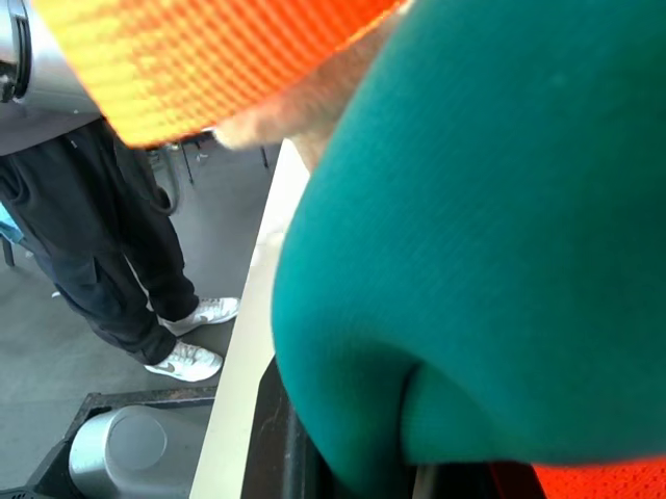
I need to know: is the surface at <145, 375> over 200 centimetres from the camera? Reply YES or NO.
NO.

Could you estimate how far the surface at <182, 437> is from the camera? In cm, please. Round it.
About 39 centimetres from the camera.

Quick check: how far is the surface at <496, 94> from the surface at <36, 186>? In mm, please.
Close to 840 millimetres.

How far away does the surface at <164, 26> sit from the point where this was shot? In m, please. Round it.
That's 0.05 metres.

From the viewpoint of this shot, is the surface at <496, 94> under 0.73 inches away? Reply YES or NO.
NO.

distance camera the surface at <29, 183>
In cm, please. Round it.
68 centimetres.

